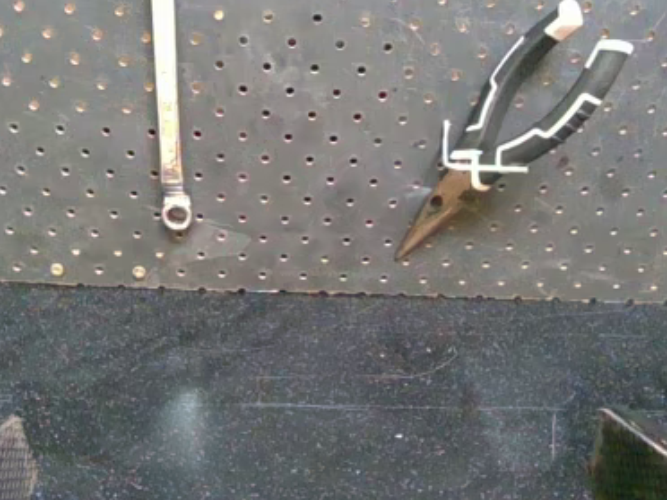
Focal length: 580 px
Input: In this picture, how far from the camera is the point at <81, 192>?
Output: 13.3 inches
Input: Looking at this photo, is the point at <651, 38> farther from the camera than the point at <535, 258>? (yes/no)
Output: No
Input: What's the distance from my viewpoint to the point at <357, 92>?
Output: 12.7 inches
